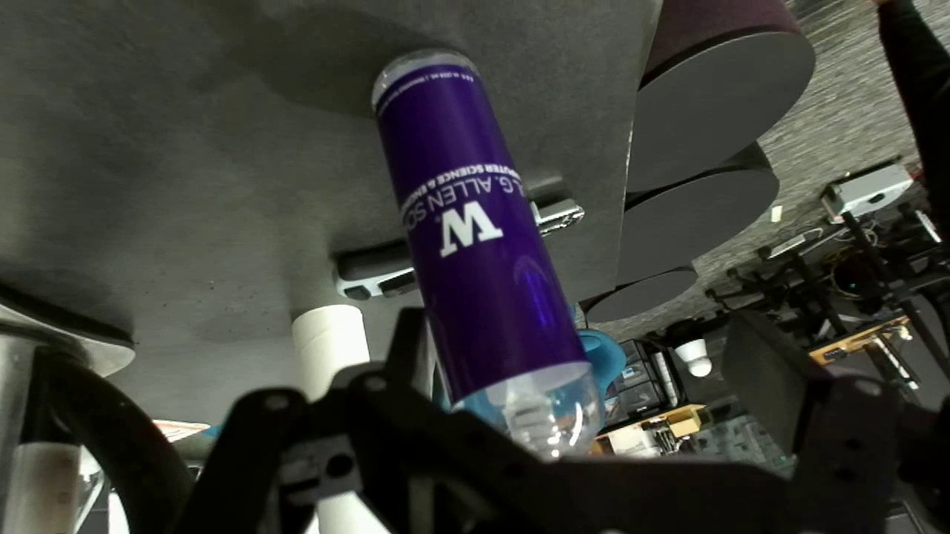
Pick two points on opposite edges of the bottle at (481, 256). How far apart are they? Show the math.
Real span ~ 4.3 cm
Edges: (417, 276), (541, 239)
Apparent span = sqrt((541 - 417)**2 + (276 - 239)**2) = 129 px
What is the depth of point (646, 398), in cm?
504.0
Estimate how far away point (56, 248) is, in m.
0.255
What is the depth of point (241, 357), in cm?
44.2
